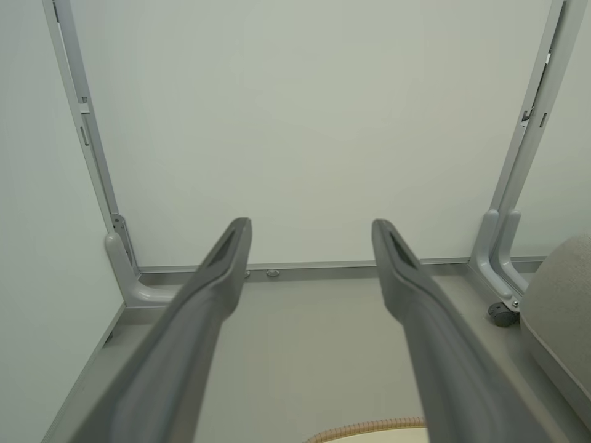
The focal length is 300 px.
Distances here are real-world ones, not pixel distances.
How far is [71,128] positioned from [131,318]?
431mm

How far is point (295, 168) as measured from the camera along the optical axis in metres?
0.67

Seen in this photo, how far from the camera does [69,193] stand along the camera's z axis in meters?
0.48

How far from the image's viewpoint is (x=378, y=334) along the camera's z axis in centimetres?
69.6

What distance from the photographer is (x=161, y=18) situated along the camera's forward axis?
51.5 cm

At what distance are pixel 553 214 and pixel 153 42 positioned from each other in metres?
1.03

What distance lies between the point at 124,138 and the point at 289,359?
56.5 cm

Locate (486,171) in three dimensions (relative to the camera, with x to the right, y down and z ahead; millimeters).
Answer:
(465, -120, 714)

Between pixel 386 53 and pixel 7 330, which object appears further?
pixel 386 53

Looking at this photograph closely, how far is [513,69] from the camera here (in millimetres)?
603

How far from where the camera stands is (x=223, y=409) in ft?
1.79

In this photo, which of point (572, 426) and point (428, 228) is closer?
point (572, 426)

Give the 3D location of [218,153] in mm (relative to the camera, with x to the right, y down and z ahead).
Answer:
(-162, -144, 642)

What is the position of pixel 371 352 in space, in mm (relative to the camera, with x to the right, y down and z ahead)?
(165, 283, 654)

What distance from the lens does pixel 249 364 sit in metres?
0.62

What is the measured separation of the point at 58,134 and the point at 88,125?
0.505ft

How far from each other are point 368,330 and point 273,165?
0.44 meters

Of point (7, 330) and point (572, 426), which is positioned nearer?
point (7, 330)

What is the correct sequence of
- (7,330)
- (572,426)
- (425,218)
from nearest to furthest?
(7,330) < (572,426) < (425,218)

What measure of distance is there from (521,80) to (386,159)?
0.33 metres

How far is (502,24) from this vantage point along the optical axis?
1.836 feet

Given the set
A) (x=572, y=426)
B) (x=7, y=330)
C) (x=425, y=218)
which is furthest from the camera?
(x=425, y=218)

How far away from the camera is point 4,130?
1.163 ft
